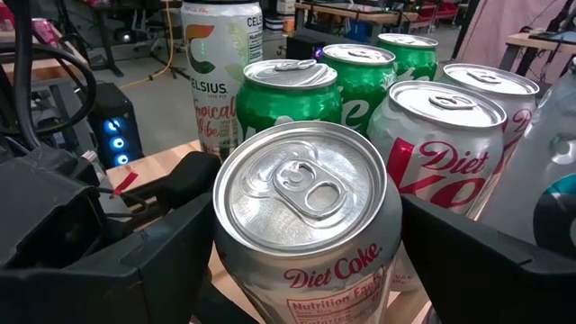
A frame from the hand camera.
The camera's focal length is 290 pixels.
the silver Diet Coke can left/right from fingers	left: 4 mm
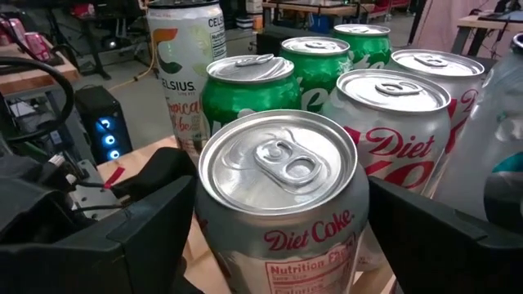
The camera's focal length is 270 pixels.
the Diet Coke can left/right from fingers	left: 4 mm
